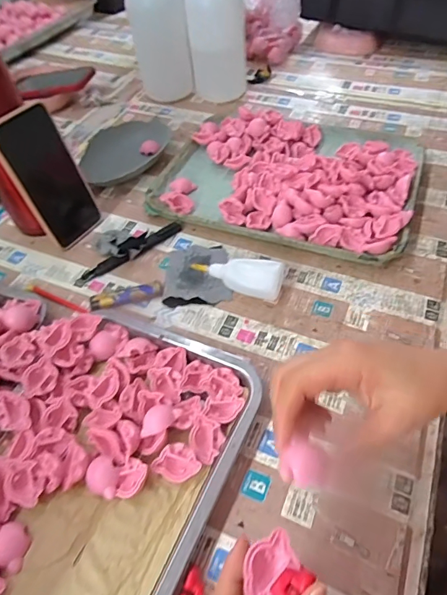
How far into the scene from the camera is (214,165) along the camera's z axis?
23.78 inches

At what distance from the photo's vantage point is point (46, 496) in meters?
0.34

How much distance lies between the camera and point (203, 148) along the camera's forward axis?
0.62 m

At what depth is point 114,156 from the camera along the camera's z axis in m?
0.64

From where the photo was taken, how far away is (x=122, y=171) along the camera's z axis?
643 mm

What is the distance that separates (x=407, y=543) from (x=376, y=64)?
814 millimetres

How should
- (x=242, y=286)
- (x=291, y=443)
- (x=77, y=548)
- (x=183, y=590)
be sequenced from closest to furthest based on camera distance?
(x=291, y=443), (x=183, y=590), (x=77, y=548), (x=242, y=286)

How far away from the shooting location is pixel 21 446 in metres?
0.36

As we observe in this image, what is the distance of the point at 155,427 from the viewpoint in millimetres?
344

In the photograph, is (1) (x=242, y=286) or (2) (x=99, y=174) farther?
(2) (x=99, y=174)

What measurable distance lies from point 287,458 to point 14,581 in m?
0.23

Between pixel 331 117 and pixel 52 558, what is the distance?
0.69 metres

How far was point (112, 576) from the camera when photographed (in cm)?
30.1

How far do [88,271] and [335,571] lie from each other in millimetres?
388

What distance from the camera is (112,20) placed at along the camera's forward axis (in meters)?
1.04

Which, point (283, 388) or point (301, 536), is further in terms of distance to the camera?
point (301, 536)

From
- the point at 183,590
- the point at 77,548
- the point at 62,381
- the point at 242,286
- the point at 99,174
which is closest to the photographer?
the point at 183,590

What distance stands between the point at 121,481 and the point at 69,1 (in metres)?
1.14

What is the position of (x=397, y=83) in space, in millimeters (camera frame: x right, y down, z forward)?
(310, -380, 713)

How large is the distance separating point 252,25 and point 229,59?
0.15 meters

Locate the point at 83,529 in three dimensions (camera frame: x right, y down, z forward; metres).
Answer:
(-0.107, 0.178, 0.321)

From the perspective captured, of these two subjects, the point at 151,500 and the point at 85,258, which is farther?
the point at 85,258

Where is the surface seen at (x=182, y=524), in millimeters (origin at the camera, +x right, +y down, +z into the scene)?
(-31, 172, 318)
